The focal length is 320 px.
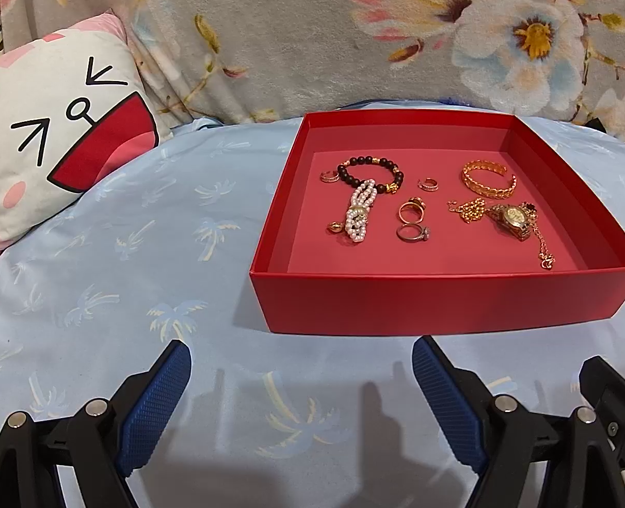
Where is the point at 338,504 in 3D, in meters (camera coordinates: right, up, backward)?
(0.012, -0.103, -0.101)

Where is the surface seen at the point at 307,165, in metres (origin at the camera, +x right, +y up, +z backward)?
(-0.005, 0.085, -0.299)

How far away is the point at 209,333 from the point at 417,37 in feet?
1.414

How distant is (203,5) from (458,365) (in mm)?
518

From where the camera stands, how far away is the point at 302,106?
0.461 metres

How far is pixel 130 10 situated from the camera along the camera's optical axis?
0.364 m

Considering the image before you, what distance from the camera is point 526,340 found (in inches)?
5.86

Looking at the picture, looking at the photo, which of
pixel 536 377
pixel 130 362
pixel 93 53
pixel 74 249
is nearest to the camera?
pixel 536 377

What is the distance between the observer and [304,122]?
290 mm

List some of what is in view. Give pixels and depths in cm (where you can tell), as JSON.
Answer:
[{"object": "cat pillow", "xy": [51, 144], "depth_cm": 29.5}, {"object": "thin chain", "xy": [544, 247]}, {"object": "gold watch", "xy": [513, 219], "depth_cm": 20.8}, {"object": "dark bead bracelet", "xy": [363, 172]}, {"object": "gold bangle", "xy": [487, 177]}, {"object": "pearl string", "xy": [361, 219]}]

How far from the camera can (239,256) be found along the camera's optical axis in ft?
0.766

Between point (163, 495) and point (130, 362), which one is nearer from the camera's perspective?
point (163, 495)

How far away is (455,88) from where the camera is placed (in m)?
0.389

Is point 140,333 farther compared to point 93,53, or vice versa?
point 93,53

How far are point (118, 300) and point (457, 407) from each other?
0.742 feet

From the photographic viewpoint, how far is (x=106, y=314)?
0.194 m

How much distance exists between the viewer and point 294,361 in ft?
0.528

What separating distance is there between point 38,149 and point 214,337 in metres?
0.370
